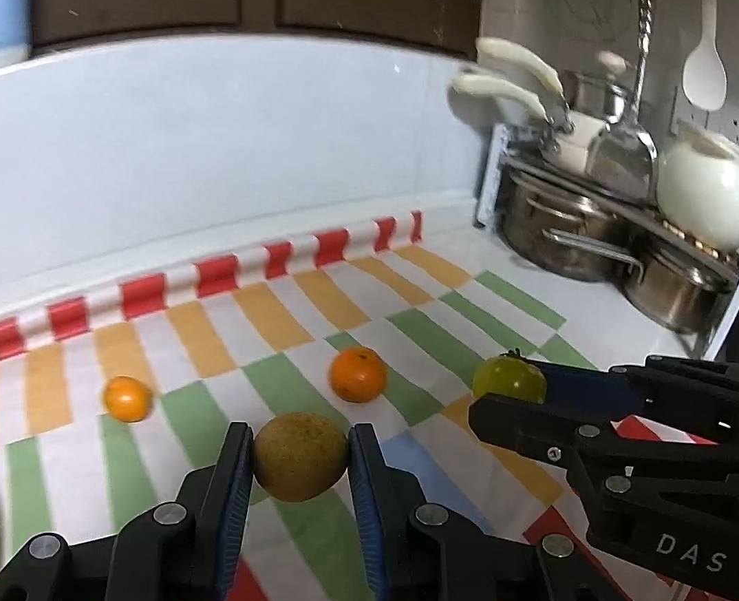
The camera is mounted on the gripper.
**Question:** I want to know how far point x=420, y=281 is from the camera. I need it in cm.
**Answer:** 46.5 cm

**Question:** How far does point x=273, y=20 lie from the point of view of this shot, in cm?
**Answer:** 37.5 cm

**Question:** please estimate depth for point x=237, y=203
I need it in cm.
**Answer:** 39.0 cm

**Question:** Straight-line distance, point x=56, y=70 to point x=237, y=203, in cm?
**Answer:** 21.5 cm

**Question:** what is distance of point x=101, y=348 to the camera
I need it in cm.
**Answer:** 30.3 cm

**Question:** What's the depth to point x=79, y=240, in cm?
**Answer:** 30.0 cm

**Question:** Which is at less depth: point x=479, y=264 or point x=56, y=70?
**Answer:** point x=56, y=70

